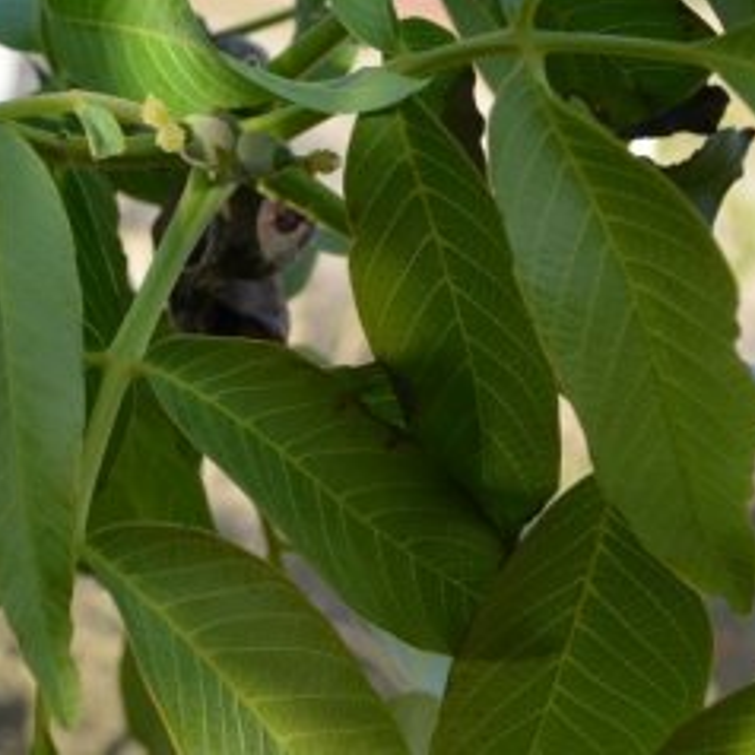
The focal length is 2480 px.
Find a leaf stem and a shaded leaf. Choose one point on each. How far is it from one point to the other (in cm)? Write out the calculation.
Leaf stem: at (144, 325), depth ≈ 44.2 cm
Shaded leaf: at (17, 388), depth ≈ 40.4 cm
Difference in the image plane ≈ 2.2 cm
Depth difference = 44.2 - 40.4 = 3.8 cm
Straight-line distance = √(difference in the image plane² + depth difference²) = √(2.2² + 3.8²) = 4.4 cm
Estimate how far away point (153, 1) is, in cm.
46.3
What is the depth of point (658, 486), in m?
0.399
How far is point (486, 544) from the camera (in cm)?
45.1
